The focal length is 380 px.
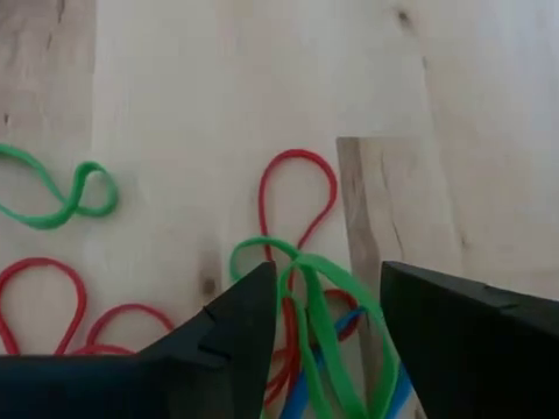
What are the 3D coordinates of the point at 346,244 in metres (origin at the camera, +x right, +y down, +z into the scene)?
(0.024, 0.013, 0.137)

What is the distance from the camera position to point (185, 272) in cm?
12.8

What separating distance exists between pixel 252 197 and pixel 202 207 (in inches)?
0.71

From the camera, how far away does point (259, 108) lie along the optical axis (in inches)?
5.75

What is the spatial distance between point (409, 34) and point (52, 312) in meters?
0.174

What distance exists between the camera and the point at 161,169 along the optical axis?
0.136 metres

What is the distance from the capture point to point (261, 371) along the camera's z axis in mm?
80

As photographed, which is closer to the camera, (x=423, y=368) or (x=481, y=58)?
(x=423, y=368)

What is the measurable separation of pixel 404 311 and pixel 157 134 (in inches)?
4.05

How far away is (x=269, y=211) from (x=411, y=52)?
0.095 m

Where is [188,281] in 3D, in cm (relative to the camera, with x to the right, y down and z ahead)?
(-3.0, 2.4, 12.7)

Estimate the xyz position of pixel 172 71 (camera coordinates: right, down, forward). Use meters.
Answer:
(-0.041, -0.053, 0.146)

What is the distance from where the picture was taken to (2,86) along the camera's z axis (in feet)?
0.448

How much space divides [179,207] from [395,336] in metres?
0.081

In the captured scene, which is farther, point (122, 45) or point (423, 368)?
point (122, 45)

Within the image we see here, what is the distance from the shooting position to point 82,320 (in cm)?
12.0

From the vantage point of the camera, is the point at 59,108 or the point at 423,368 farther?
the point at 59,108

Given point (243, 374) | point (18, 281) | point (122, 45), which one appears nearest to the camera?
point (243, 374)

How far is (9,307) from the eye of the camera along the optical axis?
0.389 feet

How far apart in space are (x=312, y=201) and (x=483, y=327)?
0.082 m

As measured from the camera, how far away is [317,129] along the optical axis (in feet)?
0.481

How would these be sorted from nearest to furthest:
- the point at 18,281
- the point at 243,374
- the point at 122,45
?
1. the point at 243,374
2. the point at 18,281
3. the point at 122,45

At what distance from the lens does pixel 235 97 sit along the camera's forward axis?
0.146 m
